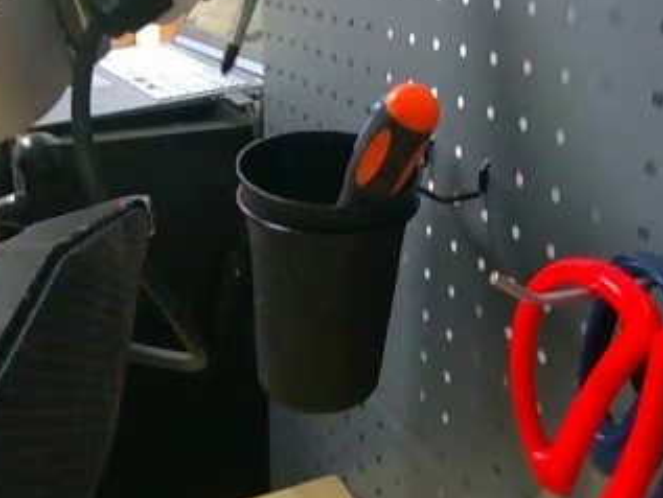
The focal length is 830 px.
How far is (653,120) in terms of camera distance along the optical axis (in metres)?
0.270

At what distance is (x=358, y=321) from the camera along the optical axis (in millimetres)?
368

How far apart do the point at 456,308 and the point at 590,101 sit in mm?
149

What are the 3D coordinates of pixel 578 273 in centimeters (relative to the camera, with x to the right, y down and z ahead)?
(7.1, 0.7, 23.7)

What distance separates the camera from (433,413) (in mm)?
461

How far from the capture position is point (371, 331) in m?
0.379

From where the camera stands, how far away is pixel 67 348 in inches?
3.22

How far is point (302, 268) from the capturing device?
1.143 feet

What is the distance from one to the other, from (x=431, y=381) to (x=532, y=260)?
13.1 centimetres

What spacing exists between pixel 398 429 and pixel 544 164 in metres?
0.235

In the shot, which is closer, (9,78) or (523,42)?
(9,78)

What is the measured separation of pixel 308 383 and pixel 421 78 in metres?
0.159

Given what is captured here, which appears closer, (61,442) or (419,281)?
(61,442)

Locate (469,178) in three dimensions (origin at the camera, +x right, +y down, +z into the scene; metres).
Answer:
(0.065, -0.033, 0.385)

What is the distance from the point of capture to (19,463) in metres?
0.072

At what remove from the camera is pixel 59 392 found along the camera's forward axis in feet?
0.261
